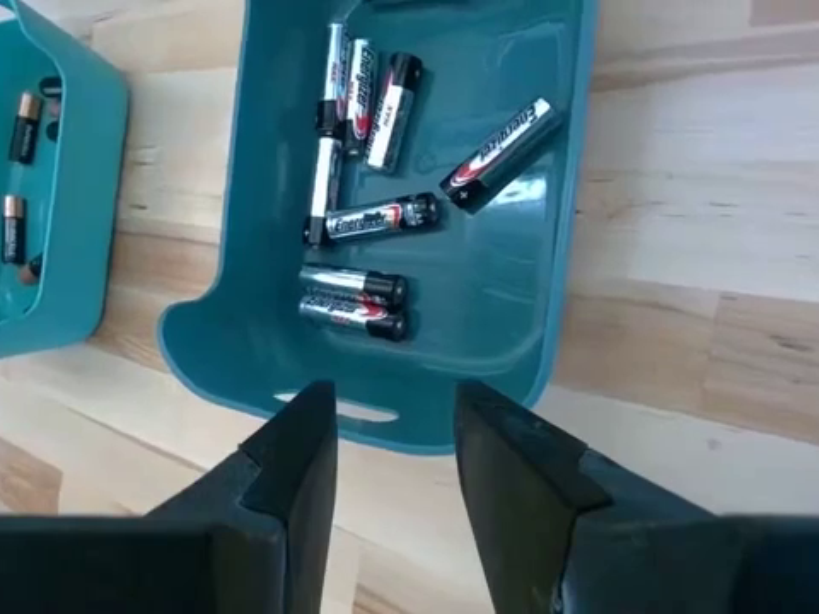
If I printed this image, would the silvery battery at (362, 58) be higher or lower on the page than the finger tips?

In the image, the silvery battery at (362, 58) appears higher than the finger tips.

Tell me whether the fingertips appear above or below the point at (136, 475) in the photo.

In the photo, the fingertips are above the point at (136, 475).

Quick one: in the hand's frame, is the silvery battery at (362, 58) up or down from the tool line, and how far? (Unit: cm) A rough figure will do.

Move 8 centimetres up.

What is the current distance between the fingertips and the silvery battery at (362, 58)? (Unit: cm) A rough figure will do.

The gap is 19 centimetres.

